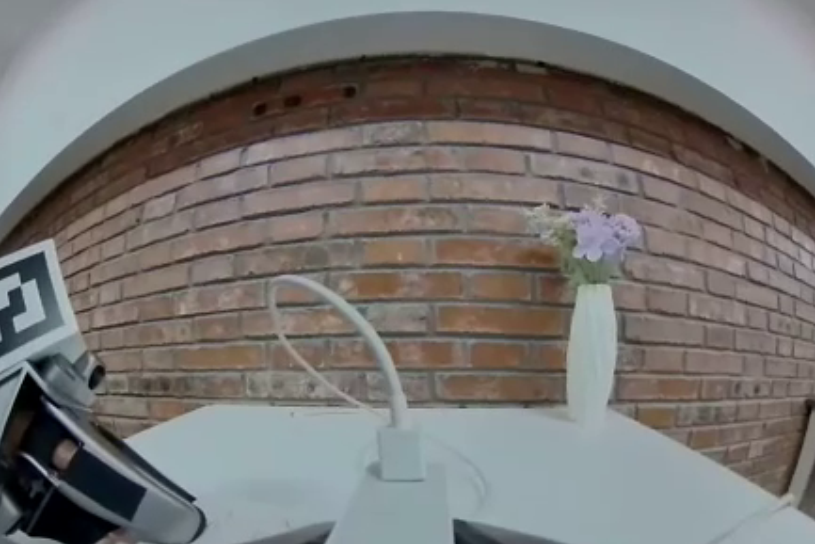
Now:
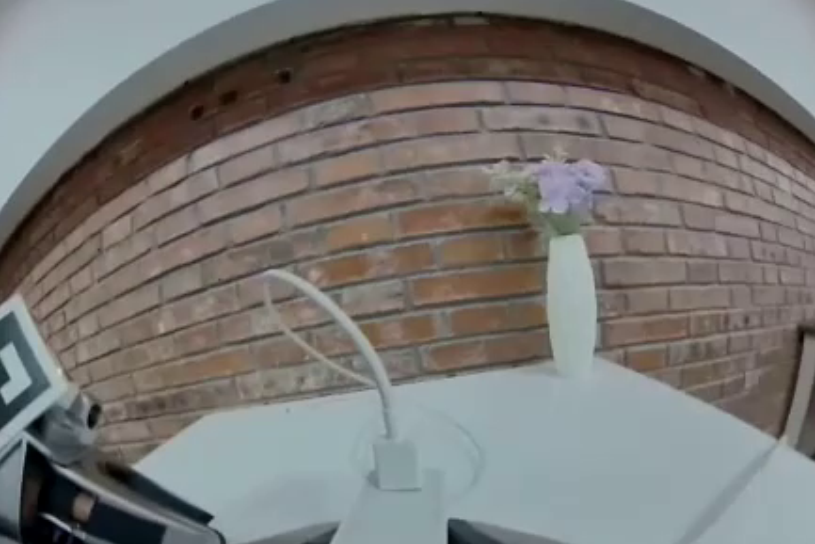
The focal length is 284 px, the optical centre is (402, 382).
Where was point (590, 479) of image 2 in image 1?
[599, 522]
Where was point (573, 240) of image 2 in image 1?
[601, 289]
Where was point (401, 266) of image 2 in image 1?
[431, 291]
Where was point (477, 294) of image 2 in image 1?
[499, 330]
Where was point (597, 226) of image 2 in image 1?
[624, 281]
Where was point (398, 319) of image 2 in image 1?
[419, 341]
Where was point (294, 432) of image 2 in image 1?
[297, 435]
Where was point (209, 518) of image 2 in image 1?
[193, 499]
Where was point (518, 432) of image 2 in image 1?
[528, 469]
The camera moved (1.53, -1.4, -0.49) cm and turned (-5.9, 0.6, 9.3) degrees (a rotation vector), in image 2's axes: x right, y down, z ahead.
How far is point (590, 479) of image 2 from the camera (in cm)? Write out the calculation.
Match in image 1: (599, 522)
Lens distortion: too large to triangulate
Estimated depth ~ 20.4 cm
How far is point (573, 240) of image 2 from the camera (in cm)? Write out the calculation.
Match in image 1: (601, 289)
Lens distortion: too large to triangulate
Estimated depth ~ 35.0 cm
